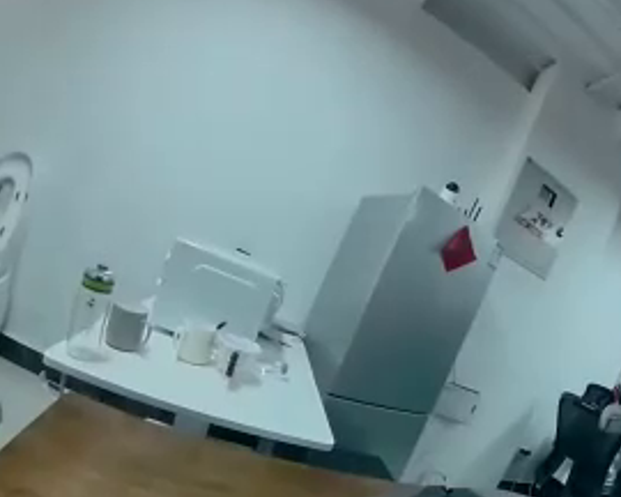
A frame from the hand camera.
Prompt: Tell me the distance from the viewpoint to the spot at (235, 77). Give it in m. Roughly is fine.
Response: 1.76m

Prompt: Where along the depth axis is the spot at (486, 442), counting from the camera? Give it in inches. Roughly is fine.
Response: 68in

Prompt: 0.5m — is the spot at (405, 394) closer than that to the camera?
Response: no

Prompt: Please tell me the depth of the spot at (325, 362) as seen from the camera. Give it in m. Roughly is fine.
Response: 1.34m

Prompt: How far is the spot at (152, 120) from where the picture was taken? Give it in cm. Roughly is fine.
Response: 173cm

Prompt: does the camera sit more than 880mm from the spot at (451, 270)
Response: yes

